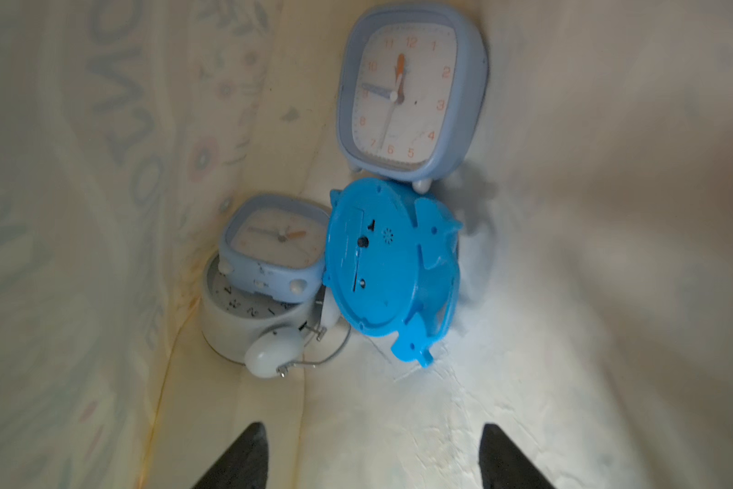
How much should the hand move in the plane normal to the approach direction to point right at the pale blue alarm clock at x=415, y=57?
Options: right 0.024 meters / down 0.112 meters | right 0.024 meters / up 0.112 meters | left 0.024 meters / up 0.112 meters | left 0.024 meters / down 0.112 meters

right 0.024 meters / up 0.112 meters

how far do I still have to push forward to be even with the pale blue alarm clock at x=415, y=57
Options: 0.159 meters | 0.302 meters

0.159 meters

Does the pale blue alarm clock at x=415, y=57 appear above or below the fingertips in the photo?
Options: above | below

above

